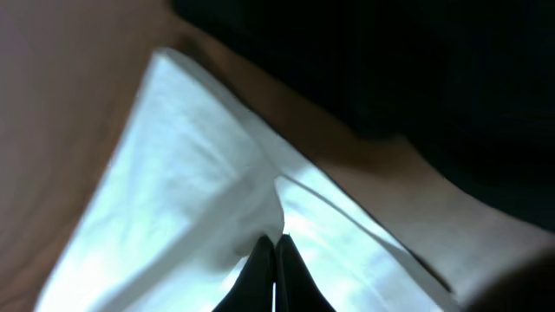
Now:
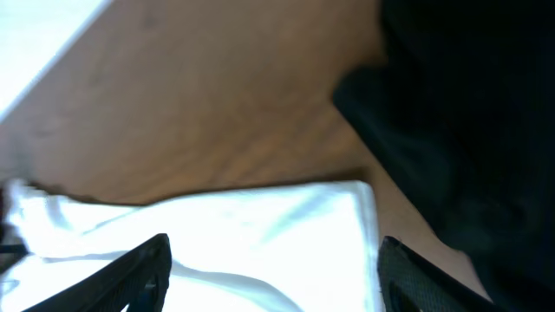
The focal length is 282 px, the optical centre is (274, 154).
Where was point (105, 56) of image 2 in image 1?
out of view
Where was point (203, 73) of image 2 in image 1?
[17, 54]
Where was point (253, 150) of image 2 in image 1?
[113, 127]
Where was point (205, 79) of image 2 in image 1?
[23, 61]
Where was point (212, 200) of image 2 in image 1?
[91, 214]
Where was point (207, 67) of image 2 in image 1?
[18, 43]
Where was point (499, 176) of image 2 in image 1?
[409, 12]
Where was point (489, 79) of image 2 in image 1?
out of view
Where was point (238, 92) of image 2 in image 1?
[67, 59]
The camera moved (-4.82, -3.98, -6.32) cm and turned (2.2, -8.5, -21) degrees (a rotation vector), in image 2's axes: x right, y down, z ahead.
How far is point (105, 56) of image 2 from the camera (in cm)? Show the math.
In image 1: out of view, so can't triangulate
Depth by eye ≈ 41.3 cm
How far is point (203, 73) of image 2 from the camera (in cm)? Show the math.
In image 1: (17, 54)
Lens distortion: small
Corrected for the turn = (17, 54) rotated by (-2.2, 8.5, 21) degrees = (130, 7)
Disparity in x = 130 − 203 = -73 px
Pixels from centre = 130 − 274 = -144 px
Depth = (focal length × move right − pixels from centre × move ahead) ÷ disparity = (282 × (-4.82) − (-144) × (-6.32)) ÷ (-73) = (-1359.24 − 910.08) ÷ (-73) = -2269.32 ÷ (-73) = 31.1 cm
